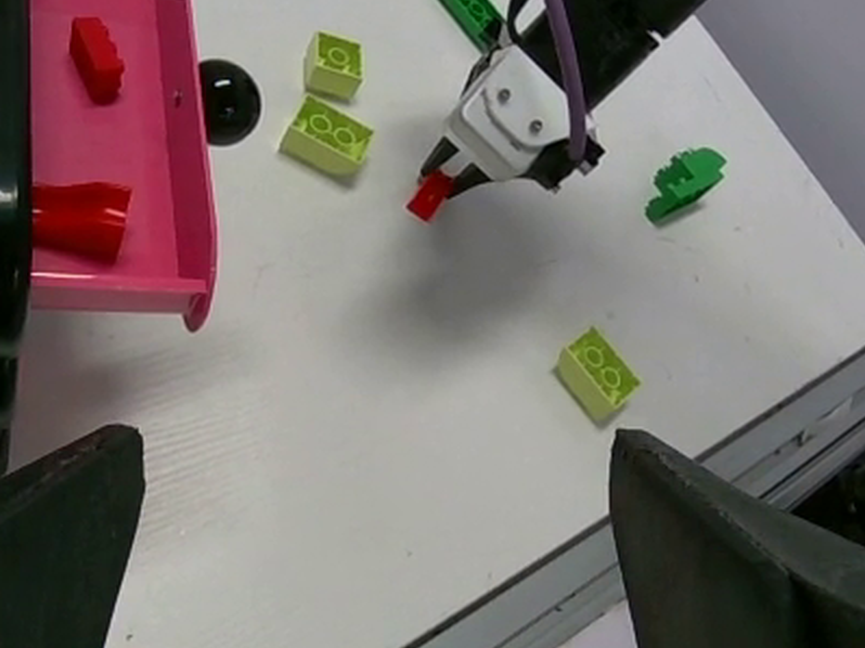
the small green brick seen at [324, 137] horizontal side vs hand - left
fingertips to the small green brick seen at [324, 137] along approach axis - 33.9 centimeters
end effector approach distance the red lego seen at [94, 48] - 19.2 centimeters
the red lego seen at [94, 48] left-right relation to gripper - left
